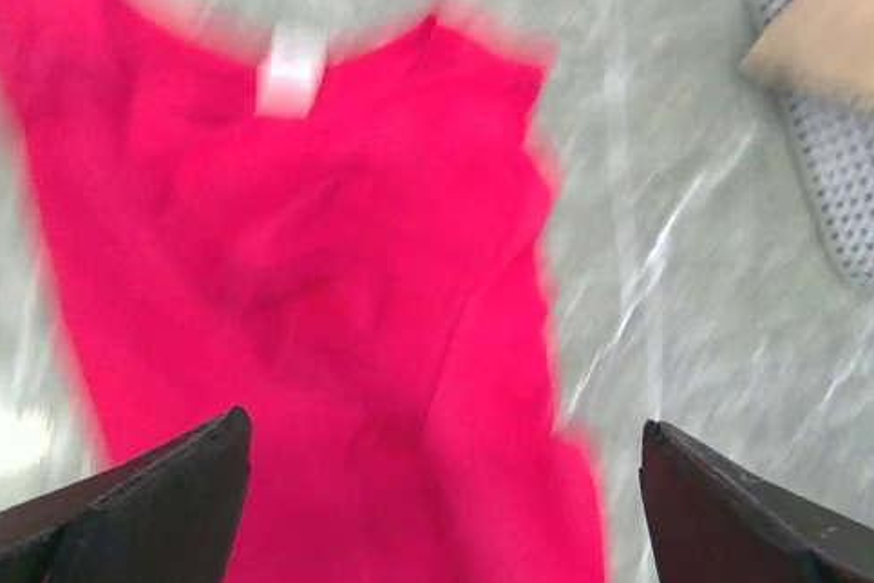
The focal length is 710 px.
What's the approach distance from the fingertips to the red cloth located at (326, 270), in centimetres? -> 15.0 centimetres
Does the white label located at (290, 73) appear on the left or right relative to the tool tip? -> Left
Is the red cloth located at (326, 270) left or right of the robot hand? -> Left
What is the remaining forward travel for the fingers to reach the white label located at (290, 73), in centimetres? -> 23.8 centimetres
